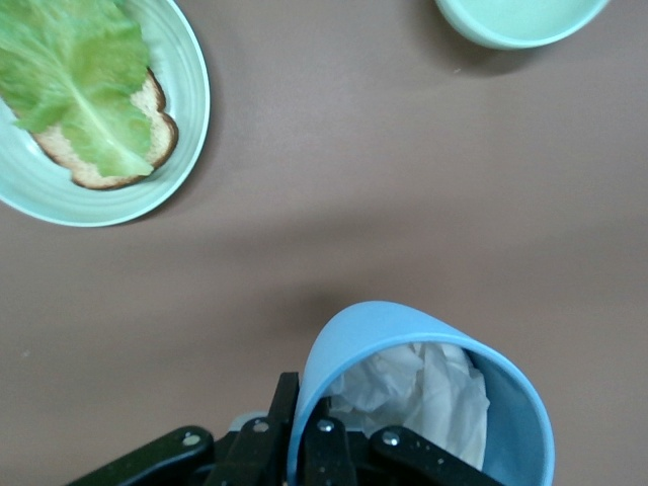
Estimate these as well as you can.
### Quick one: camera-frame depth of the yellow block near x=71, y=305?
I'd need a view that shows the yellow block, and this one doesn't.

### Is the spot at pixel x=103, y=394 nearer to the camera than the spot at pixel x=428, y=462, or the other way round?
The spot at pixel x=428, y=462.

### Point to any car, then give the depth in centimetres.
I can't tell, because I don't see any car.

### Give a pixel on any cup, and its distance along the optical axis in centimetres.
x=390, y=322, 14.4 cm

